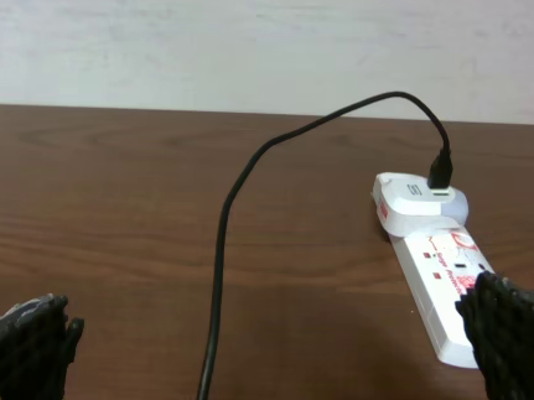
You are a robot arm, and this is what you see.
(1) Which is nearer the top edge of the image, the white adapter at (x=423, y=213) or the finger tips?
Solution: the white adapter at (x=423, y=213)
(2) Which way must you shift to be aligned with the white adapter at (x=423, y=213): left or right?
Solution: right
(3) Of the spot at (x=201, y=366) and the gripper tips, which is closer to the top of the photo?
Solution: the gripper tips
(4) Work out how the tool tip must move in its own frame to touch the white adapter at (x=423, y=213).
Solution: right by 13.8 cm / down by 9.4 cm / forward by 21.5 cm
